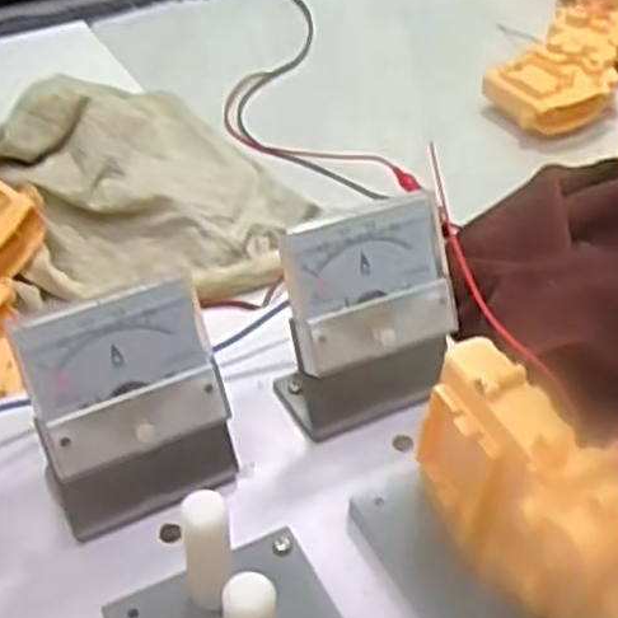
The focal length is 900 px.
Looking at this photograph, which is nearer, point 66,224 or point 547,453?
point 547,453

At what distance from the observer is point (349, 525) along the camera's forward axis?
0.33 m

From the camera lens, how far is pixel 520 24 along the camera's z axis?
778 mm

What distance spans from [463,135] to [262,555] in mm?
425

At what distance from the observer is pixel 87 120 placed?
54.7 centimetres

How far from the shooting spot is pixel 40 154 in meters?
0.55

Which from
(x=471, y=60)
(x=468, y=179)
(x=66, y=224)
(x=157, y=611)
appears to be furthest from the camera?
(x=471, y=60)

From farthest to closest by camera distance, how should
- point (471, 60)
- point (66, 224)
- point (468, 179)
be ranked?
1. point (471, 60)
2. point (468, 179)
3. point (66, 224)

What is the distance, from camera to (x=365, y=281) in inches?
13.49

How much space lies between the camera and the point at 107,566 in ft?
1.02

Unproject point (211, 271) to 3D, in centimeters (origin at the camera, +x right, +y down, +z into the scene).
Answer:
(-5.6, -2.1, 51.8)

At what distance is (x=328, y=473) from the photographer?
343 mm

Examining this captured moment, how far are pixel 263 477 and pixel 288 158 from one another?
0.32m

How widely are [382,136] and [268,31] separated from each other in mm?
174

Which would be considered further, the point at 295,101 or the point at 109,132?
the point at 295,101

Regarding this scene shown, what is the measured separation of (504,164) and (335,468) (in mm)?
348

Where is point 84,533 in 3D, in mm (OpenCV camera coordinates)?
(-80, 80, 315)

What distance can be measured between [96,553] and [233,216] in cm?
28.2

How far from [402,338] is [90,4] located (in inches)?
22.96

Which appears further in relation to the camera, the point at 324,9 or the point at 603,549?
the point at 324,9

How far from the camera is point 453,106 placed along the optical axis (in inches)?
26.50

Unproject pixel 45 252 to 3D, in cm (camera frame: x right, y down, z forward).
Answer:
(-14.6, -3.1, 50.4)

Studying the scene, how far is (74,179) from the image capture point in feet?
1.76
